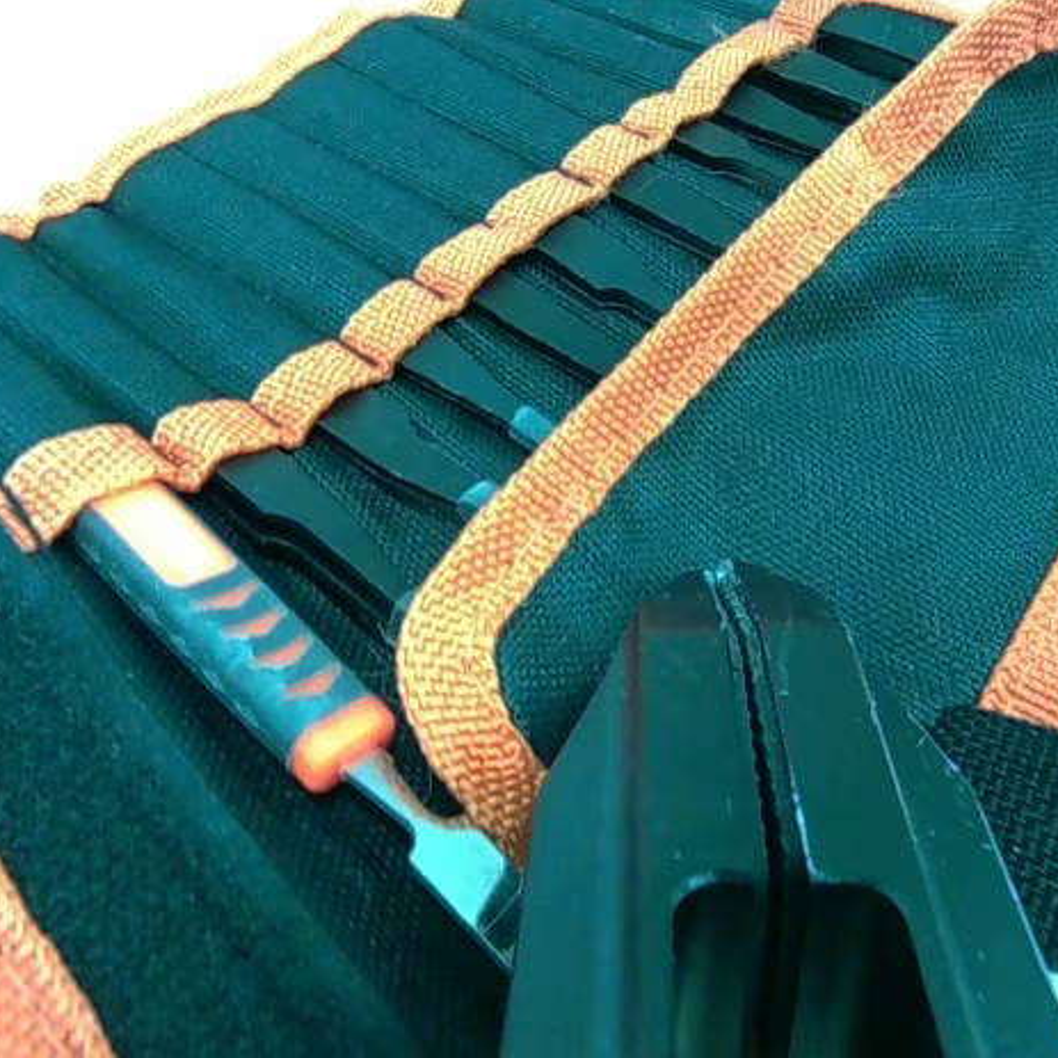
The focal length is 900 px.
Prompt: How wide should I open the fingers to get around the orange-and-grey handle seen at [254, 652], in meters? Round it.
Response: 0.01 m

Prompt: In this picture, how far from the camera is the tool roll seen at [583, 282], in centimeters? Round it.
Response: 13 cm

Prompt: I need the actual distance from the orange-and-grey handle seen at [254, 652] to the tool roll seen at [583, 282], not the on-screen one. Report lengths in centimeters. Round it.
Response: 7 cm

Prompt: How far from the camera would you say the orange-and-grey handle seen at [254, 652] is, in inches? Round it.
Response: 4 in

